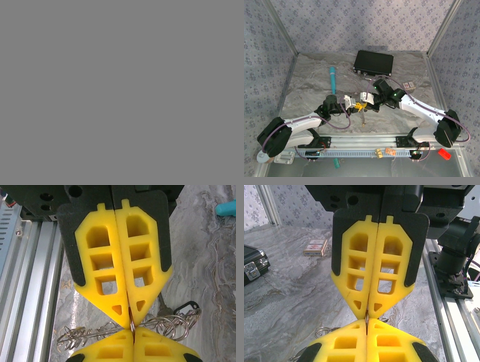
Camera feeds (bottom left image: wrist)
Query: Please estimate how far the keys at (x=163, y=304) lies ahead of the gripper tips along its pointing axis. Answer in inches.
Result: Around 5.5 in forward.
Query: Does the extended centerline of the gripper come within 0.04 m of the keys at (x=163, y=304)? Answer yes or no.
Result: no
